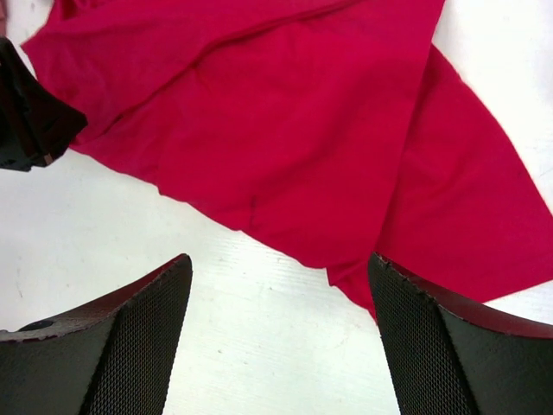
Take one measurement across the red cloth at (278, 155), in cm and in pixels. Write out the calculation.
Real span ≈ 43.0 cm
Endpoints: (92, 155), (517, 155)
Apparent span = 517 - 92 = 425 px
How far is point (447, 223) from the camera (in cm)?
28.3
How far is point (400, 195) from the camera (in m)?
0.292
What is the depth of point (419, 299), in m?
0.097
